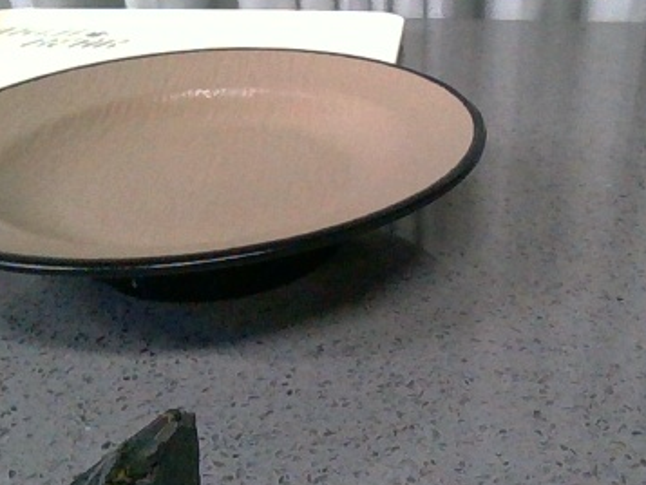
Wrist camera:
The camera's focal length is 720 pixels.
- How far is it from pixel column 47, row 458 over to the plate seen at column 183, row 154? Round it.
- 7 in.
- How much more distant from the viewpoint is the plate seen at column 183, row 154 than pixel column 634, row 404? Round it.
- 6 in.
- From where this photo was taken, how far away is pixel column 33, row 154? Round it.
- 13 in.
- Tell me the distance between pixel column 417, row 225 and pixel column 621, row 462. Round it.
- 6 in.
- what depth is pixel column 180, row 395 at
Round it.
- 9 in.
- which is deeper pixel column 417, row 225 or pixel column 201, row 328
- Pixel column 417, row 225.
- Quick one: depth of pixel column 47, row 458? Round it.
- 8 in.
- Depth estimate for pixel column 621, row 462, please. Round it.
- 7 in.
